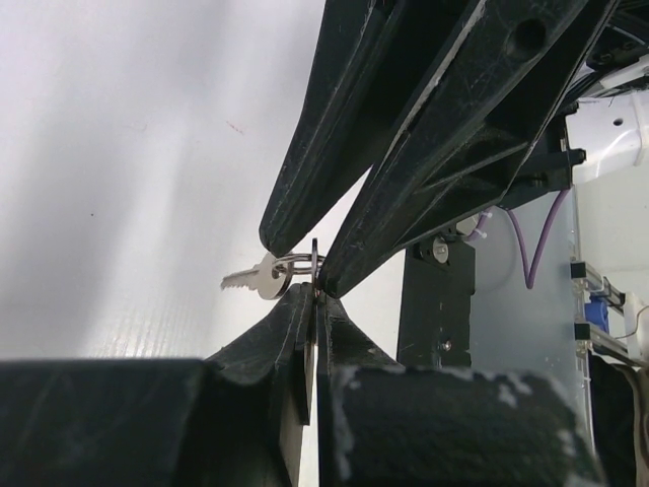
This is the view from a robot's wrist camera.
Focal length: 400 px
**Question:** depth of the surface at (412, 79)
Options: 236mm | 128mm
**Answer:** 128mm

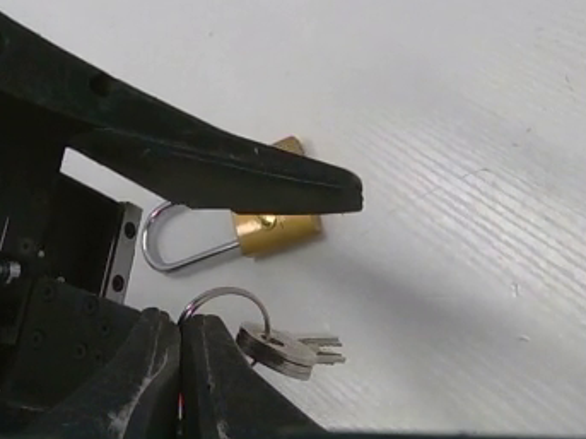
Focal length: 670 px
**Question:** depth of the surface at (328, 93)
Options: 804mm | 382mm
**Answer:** 382mm

